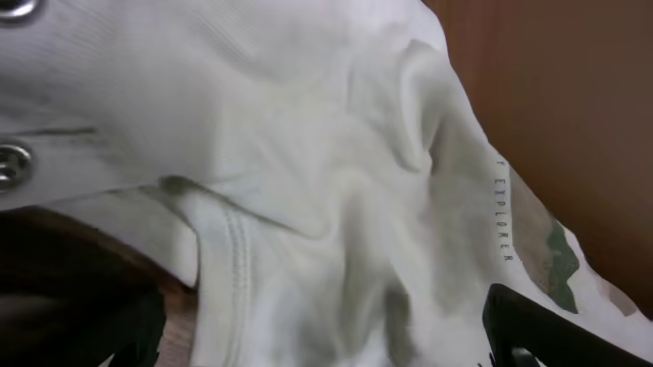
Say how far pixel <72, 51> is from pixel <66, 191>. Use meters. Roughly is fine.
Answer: 0.03
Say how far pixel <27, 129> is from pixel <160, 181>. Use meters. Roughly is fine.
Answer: 0.03
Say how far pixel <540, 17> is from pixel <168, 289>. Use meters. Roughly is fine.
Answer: 0.48
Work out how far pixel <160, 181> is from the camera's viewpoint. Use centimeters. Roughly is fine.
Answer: 9
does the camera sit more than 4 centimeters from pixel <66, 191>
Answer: Yes.
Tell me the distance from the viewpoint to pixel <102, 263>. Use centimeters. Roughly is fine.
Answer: 8
